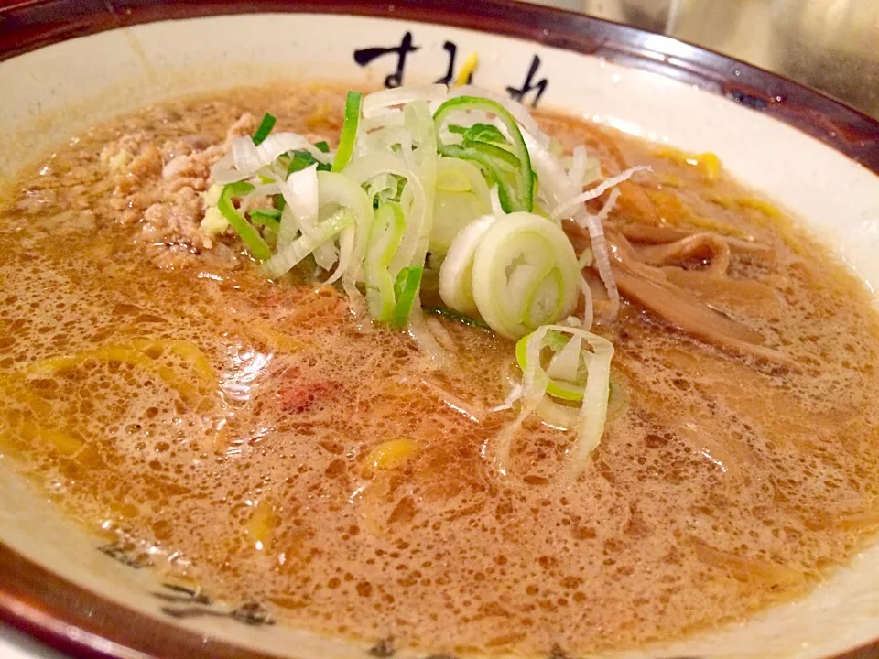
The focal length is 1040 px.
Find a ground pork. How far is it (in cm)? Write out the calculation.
Position in the image: (168, 188)
Edges: (157, 261), (181, 138)
Span in pixels = √((181 − 157)² + (261 − 138)²) = 125 px
Physical span ≈ 2.7 cm
Depth = focal length × physical span ÷ span in pixels = 1040 × 2.7 ÷ 125 = 22.5 cm
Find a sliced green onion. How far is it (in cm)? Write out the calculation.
Position in the image: (589, 391)
Edges: (567, 327), (572, 469)
Span in pixels = √((572 − 567)² + (469 − 327)²) = 142 px
Physical span ≈ 2.5 cm
Depth = focal length × physical span ÷ span in pixels = 1040 × 2.5 ÷ 142 = 18.3 cm
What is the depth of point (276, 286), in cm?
20.6
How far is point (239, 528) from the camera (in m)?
0.16
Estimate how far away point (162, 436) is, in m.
0.17
